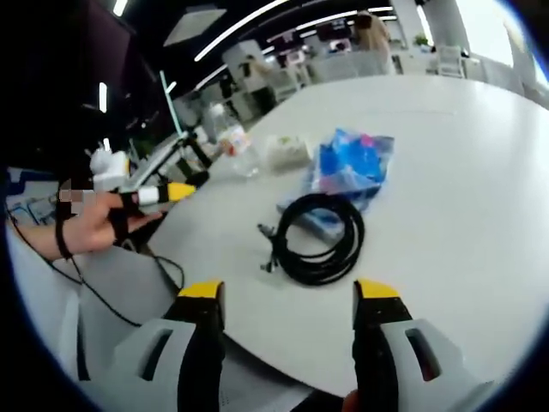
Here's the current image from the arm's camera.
Q1. Which is the far one, the surface at (428, 183) or the blue packet at pixel (351, 160)?
A1. The blue packet at pixel (351, 160).

Q2. If you stretched a string from the surface at (428, 183) straight to the blue packet at pixel (351, 160), how long would it be? Answer in centimetres. No need to be exact.
A2. 13cm.

Q3. Does the surface at (286, 67) or the surface at (250, 235) sit farther from the camera?
A3. The surface at (286, 67).

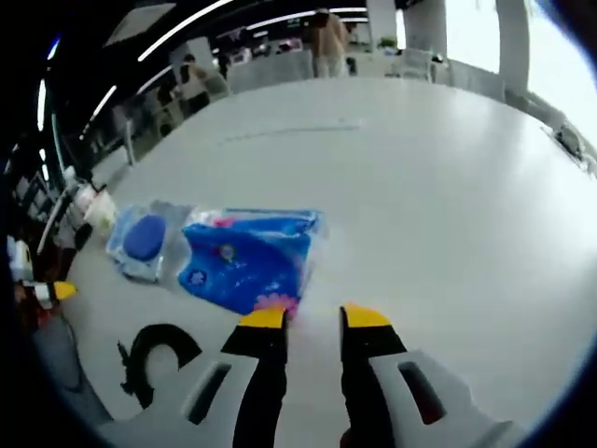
Q4. Which is the far one, the blue printed packet at pixel (247, 256) or the surface at (253, 303)?
A4. The blue printed packet at pixel (247, 256).

Q5. If you stretched a string from the blue printed packet at pixel (247, 256) straight to the surface at (308, 205), how long would it be? Answer in centimetres. No need to be exact.
A5. 8cm.

Q6. Does the surface at (435, 180) or the surface at (220, 86) sit farther from the camera?
A6. The surface at (220, 86).

